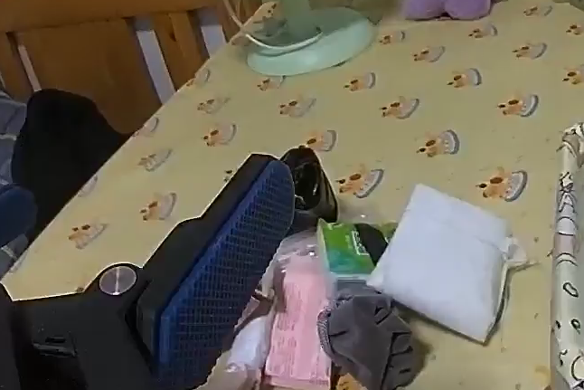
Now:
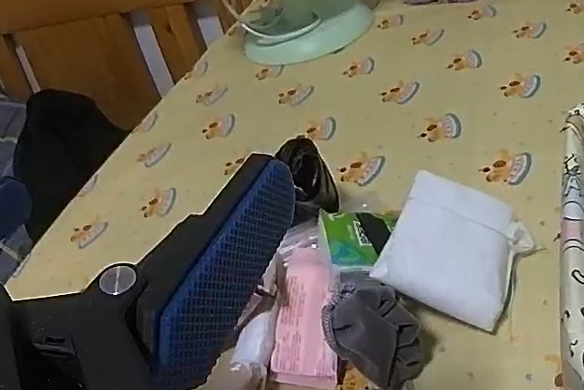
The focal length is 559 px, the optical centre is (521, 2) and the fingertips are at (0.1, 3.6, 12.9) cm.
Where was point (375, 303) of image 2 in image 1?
[370, 311]
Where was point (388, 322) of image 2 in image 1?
[382, 329]
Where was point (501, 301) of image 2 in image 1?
[493, 313]
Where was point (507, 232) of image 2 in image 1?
[502, 246]
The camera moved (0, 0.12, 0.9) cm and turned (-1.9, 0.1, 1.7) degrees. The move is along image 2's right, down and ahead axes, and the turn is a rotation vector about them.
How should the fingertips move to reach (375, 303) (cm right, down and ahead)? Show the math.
In image 1: (370, 311)
Lens distortion: too large to triangulate
Depth by eye ≈ 23.9 cm
Right of the camera ≈ -7.2 cm
Down from the camera ≈ 14.8 cm
From the fingertips = (right, down, depth) - fingertips = (-7.2, 14.8, 23.9) - (0.1, 3.6, 12.9) = (-7.3, 11.2, 11.0) cm
Between the fingers? no
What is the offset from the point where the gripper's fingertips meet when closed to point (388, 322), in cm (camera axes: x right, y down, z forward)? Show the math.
In image 1: (382, 329)
Lens distortion: too large to triangulate
Depth by eye ≈ 23.1 cm
Right of the camera ≈ -6.4 cm
Down from the camera ≈ 15.3 cm
From the fingertips = (right, down, depth) - fingertips = (-6.4, 15.3, 23.1) - (0.1, 3.6, 12.9) = (-6.5, 11.7, 10.2) cm
Between the fingers? no
